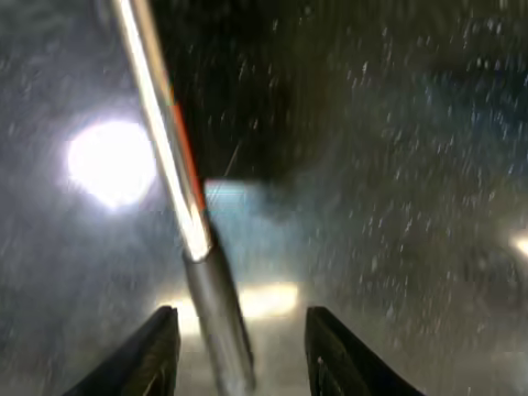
how much distance between gripper fingers and the hammer at pixel (180, 198)
(A) 4.3 centimeters (B) 2.2 centimeters
Answer: A
